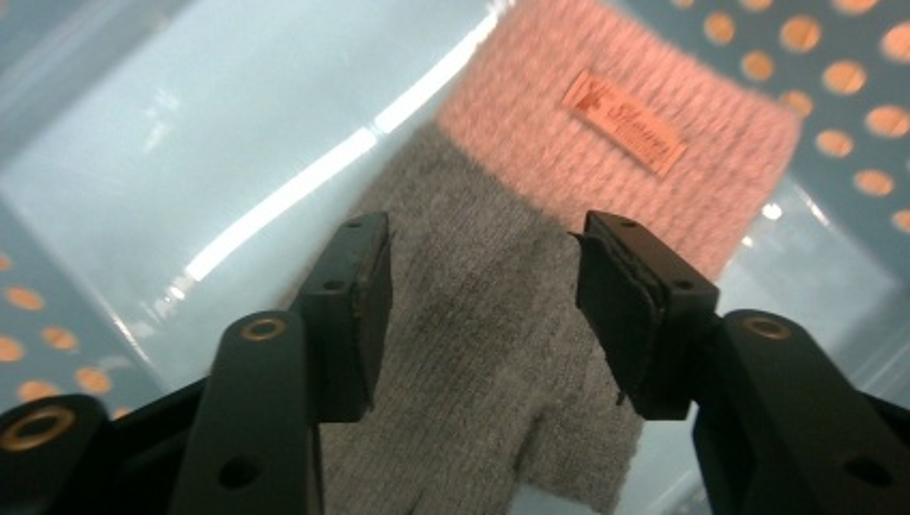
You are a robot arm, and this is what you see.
The camera sees the small tan label at (597, 101) at a depth of 15.0 cm.
The estimated length of the small tan label at (597, 101) is 4.1 cm.
From the image, the width of the small tan label at (597, 101) is estimated at 1.5 cm.
